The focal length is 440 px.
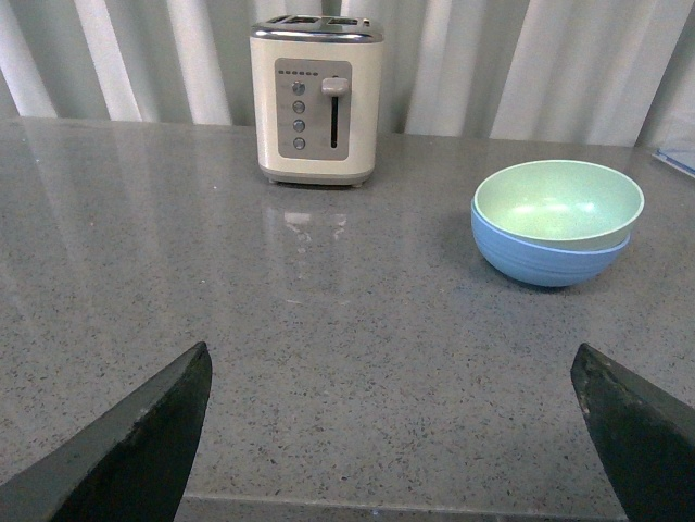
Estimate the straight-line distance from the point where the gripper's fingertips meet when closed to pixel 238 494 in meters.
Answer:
0.166

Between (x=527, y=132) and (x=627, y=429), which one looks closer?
(x=627, y=429)

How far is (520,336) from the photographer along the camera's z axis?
332 millimetres

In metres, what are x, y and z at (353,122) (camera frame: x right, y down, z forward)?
(0.007, -0.166, 0.497)

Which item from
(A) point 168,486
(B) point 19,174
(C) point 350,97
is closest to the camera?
(A) point 168,486

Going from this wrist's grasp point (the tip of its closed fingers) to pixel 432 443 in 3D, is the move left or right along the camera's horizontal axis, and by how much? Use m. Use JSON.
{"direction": "right", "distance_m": 0.041}

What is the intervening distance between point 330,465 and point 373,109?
1.294 feet

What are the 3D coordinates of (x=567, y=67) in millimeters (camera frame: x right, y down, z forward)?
(377, -341, 735)

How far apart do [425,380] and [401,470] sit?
0.231ft

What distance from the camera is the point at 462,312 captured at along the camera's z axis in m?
0.355

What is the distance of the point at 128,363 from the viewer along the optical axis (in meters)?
0.295

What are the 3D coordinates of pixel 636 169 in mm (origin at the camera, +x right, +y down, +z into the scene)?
(469, -159, 695)

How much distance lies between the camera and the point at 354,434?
0.832 ft

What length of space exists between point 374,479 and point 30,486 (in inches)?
7.84

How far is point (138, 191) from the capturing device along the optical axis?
0.546m

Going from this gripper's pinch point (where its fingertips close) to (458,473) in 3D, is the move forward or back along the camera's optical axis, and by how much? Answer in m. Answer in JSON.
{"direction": "forward", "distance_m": 0.133}

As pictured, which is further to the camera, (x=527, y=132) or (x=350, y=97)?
(x=527, y=132)

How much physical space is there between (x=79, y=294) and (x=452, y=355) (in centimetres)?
30.7

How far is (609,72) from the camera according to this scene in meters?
0.735

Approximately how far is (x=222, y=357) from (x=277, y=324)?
0.165 feet

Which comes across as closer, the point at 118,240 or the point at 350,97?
the point at 118,240

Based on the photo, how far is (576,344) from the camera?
0.327 metres

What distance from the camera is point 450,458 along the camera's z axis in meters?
0.242

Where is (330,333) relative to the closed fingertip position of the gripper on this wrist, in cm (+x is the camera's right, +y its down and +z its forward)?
(-2.1, 2.8, 22.7)

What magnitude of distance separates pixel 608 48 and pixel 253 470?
0.840m

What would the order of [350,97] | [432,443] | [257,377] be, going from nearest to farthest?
[432,443] → [257,377] → [350,97]

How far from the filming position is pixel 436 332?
0.334 meters
